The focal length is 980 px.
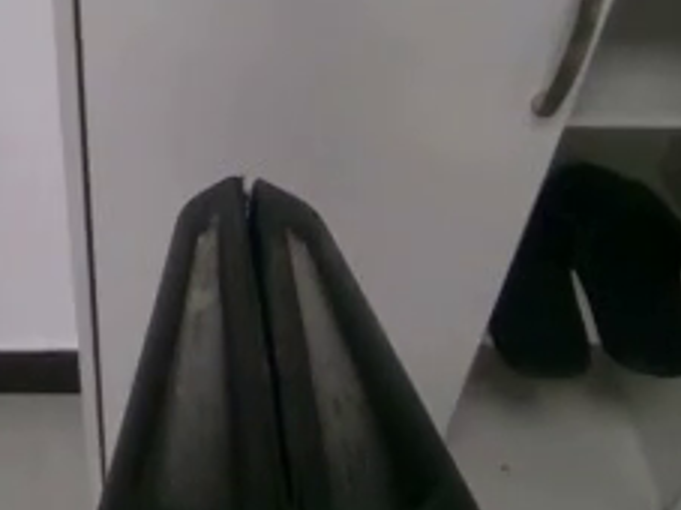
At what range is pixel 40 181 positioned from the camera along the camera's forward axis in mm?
825

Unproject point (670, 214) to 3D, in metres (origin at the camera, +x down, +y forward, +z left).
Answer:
(-0.032, 0.812, -0.247)

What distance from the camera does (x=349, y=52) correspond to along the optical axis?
446 mm

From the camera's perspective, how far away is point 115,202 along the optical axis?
48.3 cm

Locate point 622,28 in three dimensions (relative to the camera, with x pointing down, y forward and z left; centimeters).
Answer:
(-14.3, 65.9, -17.3)

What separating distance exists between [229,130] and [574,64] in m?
0.157

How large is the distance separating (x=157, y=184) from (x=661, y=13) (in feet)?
1.246

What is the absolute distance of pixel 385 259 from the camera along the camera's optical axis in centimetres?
55.6

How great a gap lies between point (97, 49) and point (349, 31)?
0.110 m

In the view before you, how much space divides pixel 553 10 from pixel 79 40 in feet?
0.680

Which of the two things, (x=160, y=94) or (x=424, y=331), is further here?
(x=424, y=331)

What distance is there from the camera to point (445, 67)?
0.464m

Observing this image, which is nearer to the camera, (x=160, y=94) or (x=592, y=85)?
(x=160, y=94)

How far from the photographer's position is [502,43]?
461mm

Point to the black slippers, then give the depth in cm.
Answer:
[598, 274], 79.3 cm

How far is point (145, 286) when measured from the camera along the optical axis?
0.533 meters

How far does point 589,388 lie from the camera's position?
0.987 metres
